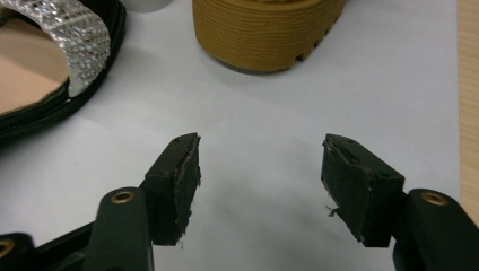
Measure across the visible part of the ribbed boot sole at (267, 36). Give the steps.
Actual span ≈ 8.7 cm
Edge pixels: (196, 36), (324, 36)
Apparent span = 324 - 196 = 128 px
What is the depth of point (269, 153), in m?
0.132
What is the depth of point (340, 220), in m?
0.114
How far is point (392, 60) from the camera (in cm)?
16.7
